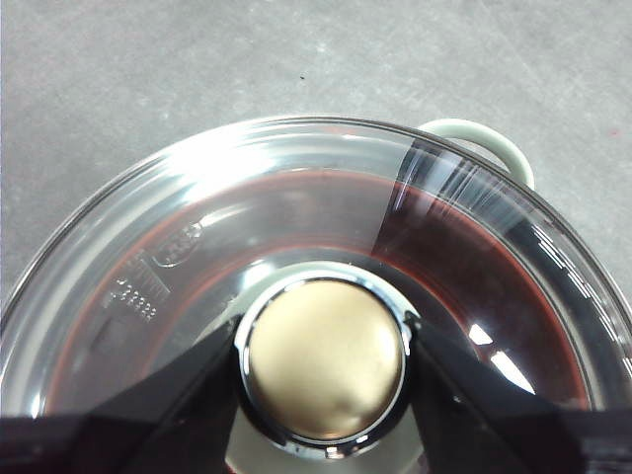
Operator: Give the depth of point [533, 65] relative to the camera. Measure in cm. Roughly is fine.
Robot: 42 centimeters.
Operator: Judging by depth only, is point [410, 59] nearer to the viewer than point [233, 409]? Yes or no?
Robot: No
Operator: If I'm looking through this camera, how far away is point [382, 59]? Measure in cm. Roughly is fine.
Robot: It's roughly 42 centimeters from the lens.
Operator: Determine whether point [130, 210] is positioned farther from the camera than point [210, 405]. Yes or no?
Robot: Yes
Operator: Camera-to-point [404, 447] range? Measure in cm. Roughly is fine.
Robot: The depth is 12 centimeters.
